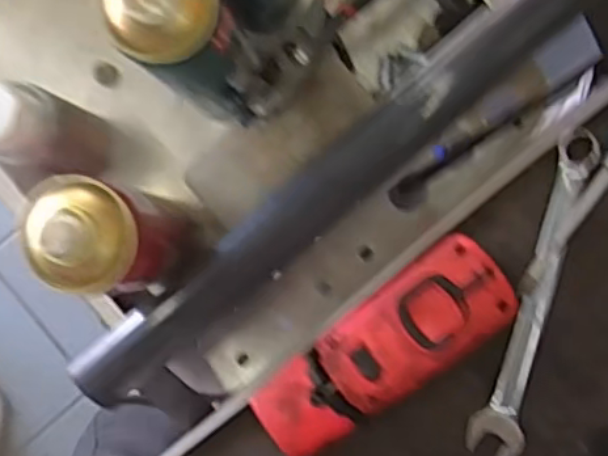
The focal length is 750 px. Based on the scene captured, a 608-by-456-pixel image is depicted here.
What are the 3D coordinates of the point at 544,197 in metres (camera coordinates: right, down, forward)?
(0.143, -0.018, 0.438)

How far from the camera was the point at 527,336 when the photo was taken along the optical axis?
0.444m

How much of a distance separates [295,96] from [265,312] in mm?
160

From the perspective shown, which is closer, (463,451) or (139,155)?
(463,451)

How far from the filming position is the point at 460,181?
0.543 meters

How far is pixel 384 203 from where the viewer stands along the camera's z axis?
550 millimetres

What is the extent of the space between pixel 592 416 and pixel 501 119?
216 mm

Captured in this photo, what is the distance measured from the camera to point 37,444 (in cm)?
129.6

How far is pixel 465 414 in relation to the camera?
448 mm

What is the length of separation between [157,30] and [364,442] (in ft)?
0.905

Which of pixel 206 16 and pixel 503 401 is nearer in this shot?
pixel 206 16

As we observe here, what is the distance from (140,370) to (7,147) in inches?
6.30

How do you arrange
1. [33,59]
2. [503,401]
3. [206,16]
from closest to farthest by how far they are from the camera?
1. [206,16]
2. [503,401]
3. [33,59]

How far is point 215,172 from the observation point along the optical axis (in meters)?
0.535

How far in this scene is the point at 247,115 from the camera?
0.525m

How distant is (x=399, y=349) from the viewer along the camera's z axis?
1.387ft

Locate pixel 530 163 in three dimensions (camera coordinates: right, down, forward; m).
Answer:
(0.137, -0.039, 0.447)

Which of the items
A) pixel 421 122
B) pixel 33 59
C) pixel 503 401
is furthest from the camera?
pixel 33 59

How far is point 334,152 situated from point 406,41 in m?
0.114

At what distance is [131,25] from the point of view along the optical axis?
0.397 m

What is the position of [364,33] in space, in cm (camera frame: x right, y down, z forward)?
(4.6, -14.2, 55.7)

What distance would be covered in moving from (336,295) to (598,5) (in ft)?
0.879
